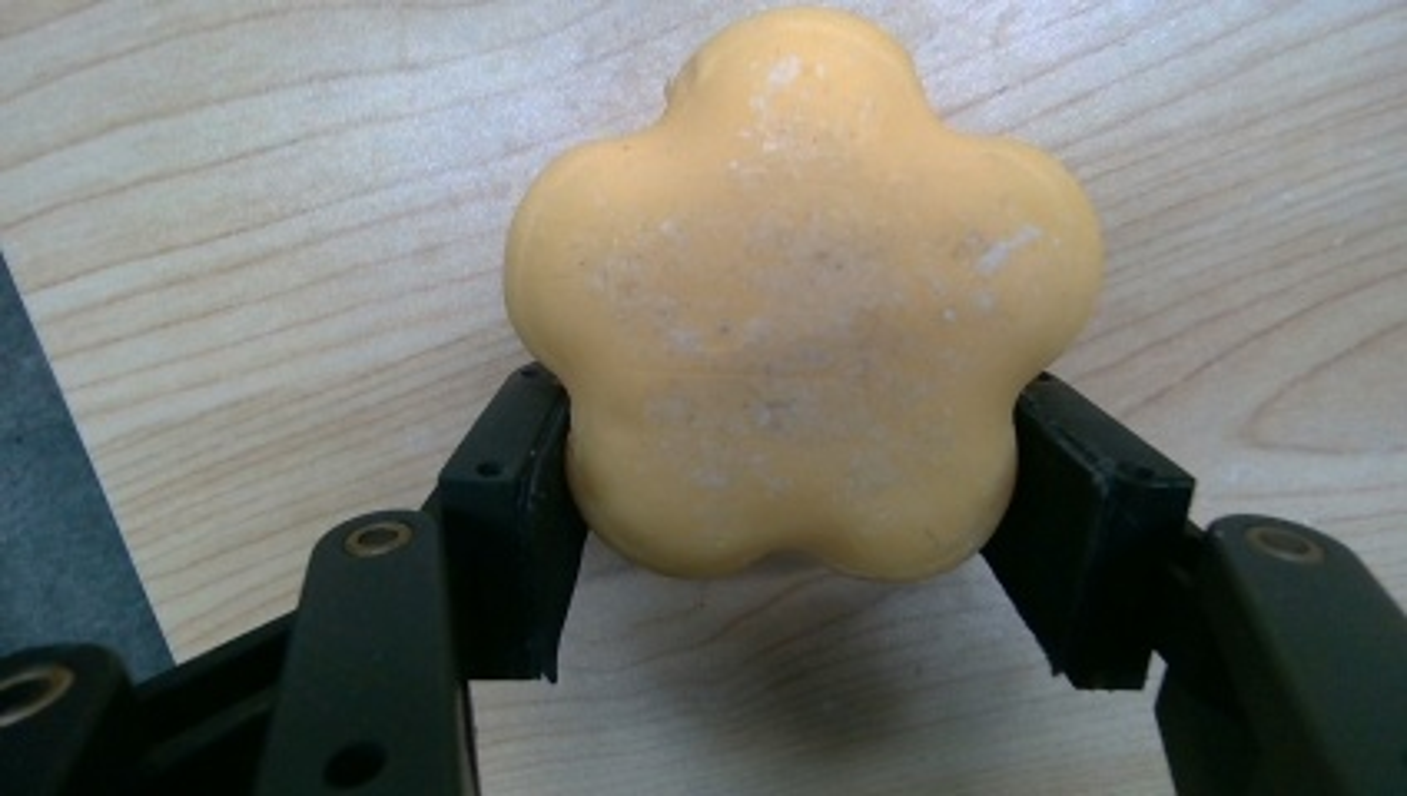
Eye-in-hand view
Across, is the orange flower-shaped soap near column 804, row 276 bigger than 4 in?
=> No
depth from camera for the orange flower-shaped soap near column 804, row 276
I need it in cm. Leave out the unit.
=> 7.1
